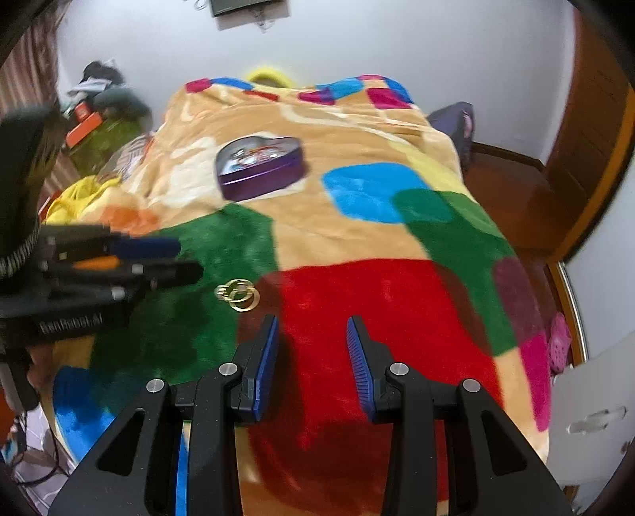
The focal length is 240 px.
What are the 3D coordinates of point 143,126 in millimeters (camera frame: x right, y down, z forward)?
(-1263, -1033, 1331)

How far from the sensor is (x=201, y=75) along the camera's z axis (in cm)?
107.5

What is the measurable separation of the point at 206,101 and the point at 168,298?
2.090 ft

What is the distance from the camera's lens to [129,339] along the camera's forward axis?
0.435 ft

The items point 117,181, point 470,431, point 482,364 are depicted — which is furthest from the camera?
point 117,181

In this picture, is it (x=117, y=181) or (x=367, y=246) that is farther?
(x=117, y=181)

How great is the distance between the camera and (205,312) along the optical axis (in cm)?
14.8

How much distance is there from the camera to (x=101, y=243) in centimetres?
12.7

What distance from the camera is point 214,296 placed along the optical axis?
0.156 m

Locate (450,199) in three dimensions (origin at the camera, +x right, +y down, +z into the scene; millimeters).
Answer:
(142, -64, 212)

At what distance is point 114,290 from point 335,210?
169 millimetres

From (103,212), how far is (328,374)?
298 millimetres

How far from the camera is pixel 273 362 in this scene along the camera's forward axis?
0.093m

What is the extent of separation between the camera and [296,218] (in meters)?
0.196

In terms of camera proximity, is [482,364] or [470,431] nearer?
[470,431]

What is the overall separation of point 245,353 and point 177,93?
33.28 inches

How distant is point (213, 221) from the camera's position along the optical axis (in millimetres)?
209
